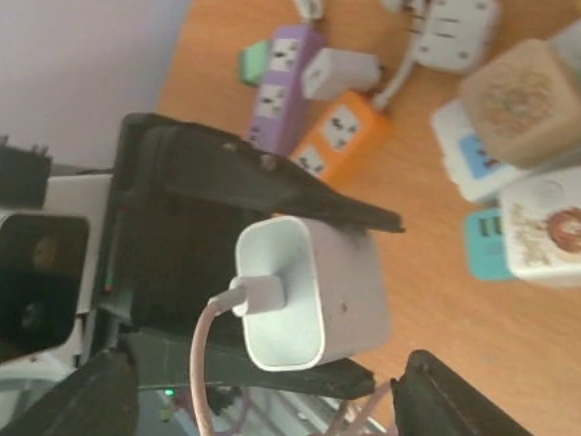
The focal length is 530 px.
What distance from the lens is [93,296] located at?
7.45 inches

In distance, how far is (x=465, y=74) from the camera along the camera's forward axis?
42.6 cm

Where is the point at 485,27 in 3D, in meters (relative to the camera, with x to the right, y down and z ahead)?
(0.150, -0.147, 0.402)

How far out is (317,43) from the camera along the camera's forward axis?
529 millimetres

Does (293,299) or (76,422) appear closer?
(76,422)

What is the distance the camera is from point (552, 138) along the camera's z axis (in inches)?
12.05

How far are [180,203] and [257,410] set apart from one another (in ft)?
1.305

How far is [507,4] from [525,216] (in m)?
0.205

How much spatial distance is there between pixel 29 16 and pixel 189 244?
0.600m

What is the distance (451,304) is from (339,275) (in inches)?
11.44

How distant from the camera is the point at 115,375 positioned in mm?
85

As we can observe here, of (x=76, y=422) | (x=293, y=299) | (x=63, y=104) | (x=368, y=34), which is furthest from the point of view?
(x=63, y=104)

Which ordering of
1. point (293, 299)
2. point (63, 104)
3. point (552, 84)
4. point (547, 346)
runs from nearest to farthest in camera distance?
point (293, 299) → point (552, 84) → point (547, 346) → point (63, 104)

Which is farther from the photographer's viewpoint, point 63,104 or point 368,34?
point 63,104

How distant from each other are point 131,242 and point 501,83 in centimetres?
24.1

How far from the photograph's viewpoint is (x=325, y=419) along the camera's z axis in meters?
0.479

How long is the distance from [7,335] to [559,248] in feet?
0.854

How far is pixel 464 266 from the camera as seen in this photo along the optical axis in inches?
16.18

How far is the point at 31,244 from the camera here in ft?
0.457

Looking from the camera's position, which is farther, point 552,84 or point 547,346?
point 547,346

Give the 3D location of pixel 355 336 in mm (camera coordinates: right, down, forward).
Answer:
(18, 33, 151)

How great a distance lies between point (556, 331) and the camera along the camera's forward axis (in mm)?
363

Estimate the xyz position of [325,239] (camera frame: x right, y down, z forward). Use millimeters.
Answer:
(10, 6, 151)
